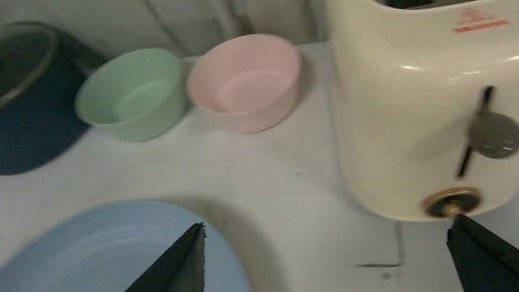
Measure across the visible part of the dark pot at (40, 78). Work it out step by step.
Real span ≈ 15.5 cm
Edges: (41, 24), (41, 165)
Span in pixels = 165 − 24 = 141 px
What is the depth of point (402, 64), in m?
0.164
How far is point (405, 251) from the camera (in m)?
0.257
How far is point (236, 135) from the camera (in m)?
0.362
